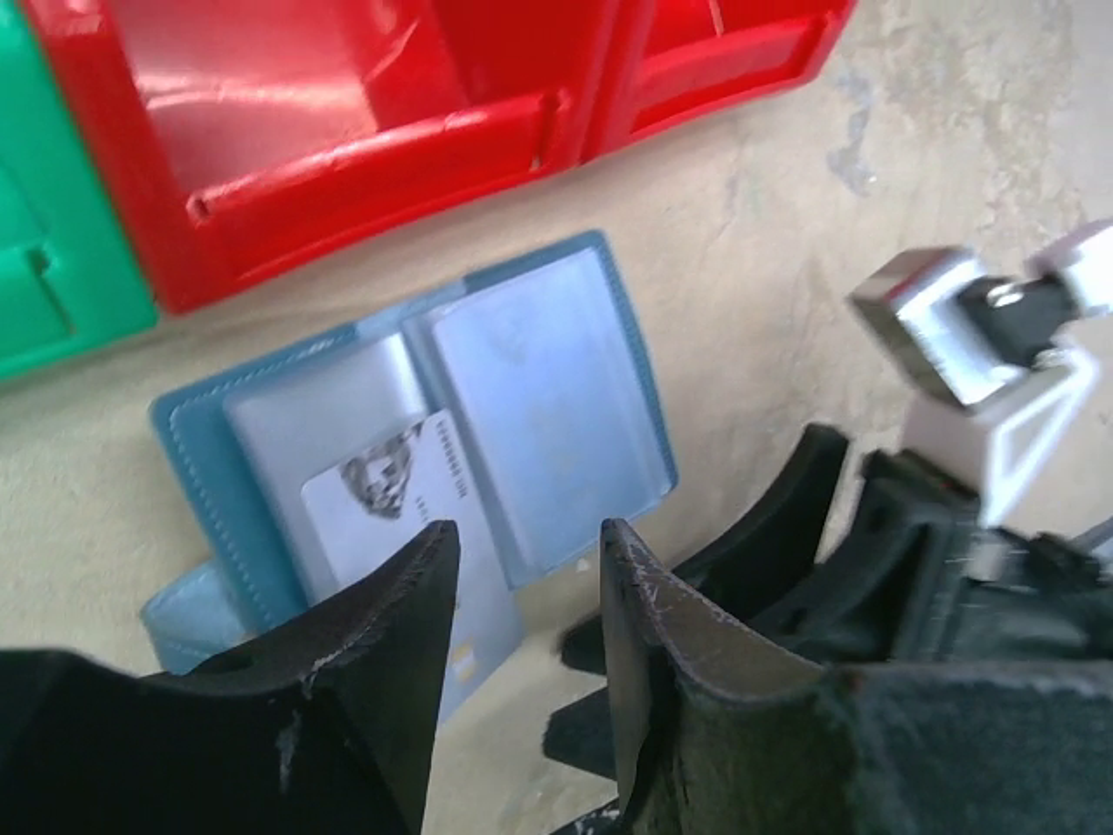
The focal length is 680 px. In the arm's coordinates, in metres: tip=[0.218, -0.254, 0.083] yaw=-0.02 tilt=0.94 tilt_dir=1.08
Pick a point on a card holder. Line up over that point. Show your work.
Card holder: at (499, 387)
Going straight down, the gripper lands at: (428, 504)
Gap right in the picture ≈ 0.024 m
Gap up in the picture ≈ 0.034 m
Picture right, in the arm's axes = (cos(yaw), sin(yaw)) = (cos(-0.02), sin(-0.02)) = (1.000, -0.020)
Picture up, in the arm's axes = (-sin(yaw), cos(yaw)) = (0.020, 1.000)
Move = gap right * picture right + gap up * picture up = 0.024 * (1.000, -0.020) + 0.034 * (0.020, 1.000) = (0.025, 0.034) m
Target = tip + move = (0.218, -0.254) + (0.025, 0.034) = (0.243, -0.220) m
Distance to move = sqrt(0.025^2 + 0.034^2) = 0.042 m
Lined up before moving (within 0.02 m)? 0.042 >= 0.02, so no
